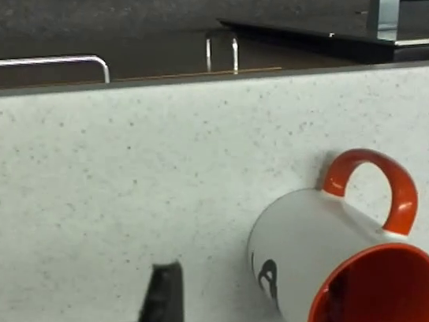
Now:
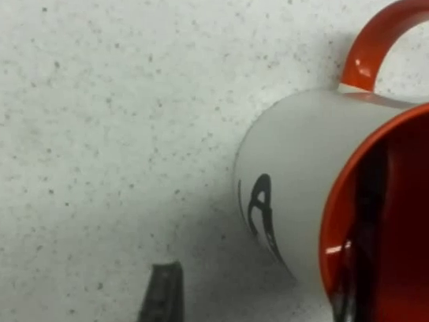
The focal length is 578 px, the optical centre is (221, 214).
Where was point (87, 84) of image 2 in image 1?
[154, 192]
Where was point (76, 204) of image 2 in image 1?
[143, 268]
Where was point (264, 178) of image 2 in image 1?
[271, 262]
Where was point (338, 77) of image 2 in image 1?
[321, 182]
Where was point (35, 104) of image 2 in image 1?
[119, 206]
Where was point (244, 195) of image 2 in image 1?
[255, 264]
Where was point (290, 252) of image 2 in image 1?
[287, 313]
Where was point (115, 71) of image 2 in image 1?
[172, 183]
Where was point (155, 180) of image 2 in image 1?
[195, 250]
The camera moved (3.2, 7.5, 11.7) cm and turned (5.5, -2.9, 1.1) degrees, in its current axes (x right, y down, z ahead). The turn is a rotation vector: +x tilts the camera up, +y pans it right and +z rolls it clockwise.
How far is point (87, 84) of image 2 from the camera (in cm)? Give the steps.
In image 1: (154, 192)
Lens distortion: small
Corrected for the turn = (154, 192) rotated by (-5.5, 2.9, -1.1) degrees = (184, 249)
Parallax in y = 249 - 84 = 165 px
Pixels from centre = 249 - 214 = 35 px
Depth = (focal length · move down - pixels from centre · move ahead) / parallax = (578 · 7.5 - 35 · 11.7) / 165 = (4335 - 409.5) / 165 = 3925.5 / 165 = 23.8 cm
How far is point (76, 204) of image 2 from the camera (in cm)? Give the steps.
In image 1: (143, 268)
Lens distortion: small
Corrected for the turn = (143, 268) rotated by (-5.5, 2.9, -1.1) degrees = (173, 325)
Parallax in y = 325 - 204 = 121 px
Pixels from centre = 325 - 214 = 111 px
Depth = (focal length · move down - pixels from centre · move ahead) / parallax = (578 · 7.5 - 111 · 11.7) / 121 = (4335 - 1298.7) / 121 = 3036.3 / 121 = 25.1 cm
